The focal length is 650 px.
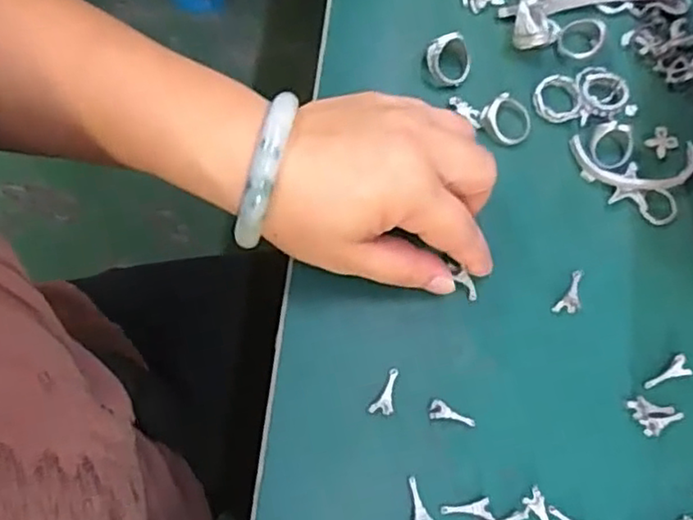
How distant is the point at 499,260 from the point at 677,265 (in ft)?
0.293

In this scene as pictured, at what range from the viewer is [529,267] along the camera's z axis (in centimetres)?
31.5

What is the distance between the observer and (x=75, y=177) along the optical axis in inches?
41.39

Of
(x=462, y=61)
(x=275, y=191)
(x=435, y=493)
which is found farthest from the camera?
(x=462, y=61)

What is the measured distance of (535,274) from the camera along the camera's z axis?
31.5 centimetres

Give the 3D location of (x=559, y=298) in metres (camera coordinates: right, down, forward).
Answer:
(0.102, 0.019, 0.313)

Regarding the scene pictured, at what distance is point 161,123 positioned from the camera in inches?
10.16

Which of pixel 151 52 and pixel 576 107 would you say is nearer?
pixel 151 52

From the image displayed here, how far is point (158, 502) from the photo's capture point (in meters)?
0.341

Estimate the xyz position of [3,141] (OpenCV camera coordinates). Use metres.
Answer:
(-0.166, -0.057, 0.305)

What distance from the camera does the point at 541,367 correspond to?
0.998 ft

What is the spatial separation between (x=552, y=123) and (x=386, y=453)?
0.186m

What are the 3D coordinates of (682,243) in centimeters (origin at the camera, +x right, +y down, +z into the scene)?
(16.6, -0.8, 32.7)

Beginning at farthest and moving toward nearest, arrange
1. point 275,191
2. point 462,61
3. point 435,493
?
1. point 462,61
2. point 435,493
3. point 275,191

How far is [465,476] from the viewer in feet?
0.943

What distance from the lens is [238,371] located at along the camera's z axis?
489 millimetres

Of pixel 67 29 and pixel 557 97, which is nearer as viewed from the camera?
pixel 67 29

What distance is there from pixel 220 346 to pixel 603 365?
0.286 metres

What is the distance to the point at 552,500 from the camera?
287mm

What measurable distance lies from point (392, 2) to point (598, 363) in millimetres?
215

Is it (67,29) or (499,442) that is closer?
(67,29)

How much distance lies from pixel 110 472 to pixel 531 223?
220 millimetres
